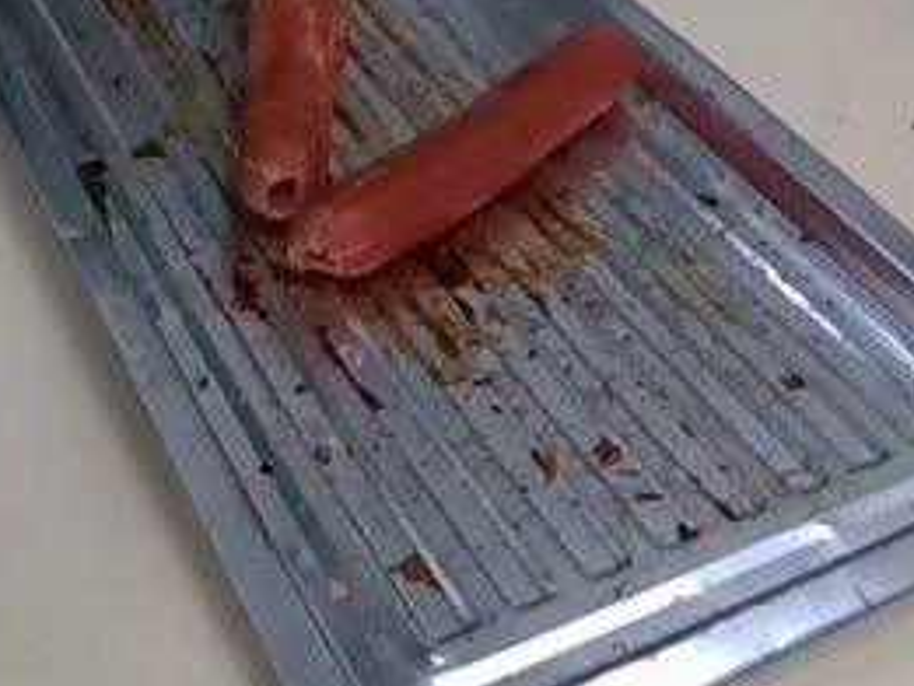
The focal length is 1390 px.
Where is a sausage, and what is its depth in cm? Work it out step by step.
Position in the image: (460, 166)
Opposite edges: (445, 123), (493, 196)
Span in the image = √((493 - 445)² + (196 - 123)²) = 87 px
Actual span ≈ 1.6 cm
Depth = focal length · actual span / span in the image = 1390 · 1.6 / 87 = 25.6 cm
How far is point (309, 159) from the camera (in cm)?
23.1
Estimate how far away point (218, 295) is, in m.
0.217
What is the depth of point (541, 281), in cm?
23.7
